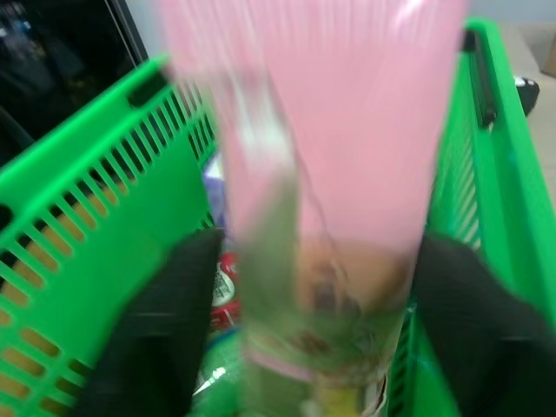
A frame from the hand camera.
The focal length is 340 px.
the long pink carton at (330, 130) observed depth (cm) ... 6.9
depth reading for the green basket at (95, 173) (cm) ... 26.9
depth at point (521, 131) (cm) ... 16.4
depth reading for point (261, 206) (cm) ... 7.8
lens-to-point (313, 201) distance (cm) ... 7.5
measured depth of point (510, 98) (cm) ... 18.7
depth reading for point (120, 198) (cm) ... 28.0
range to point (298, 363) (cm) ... 9.5
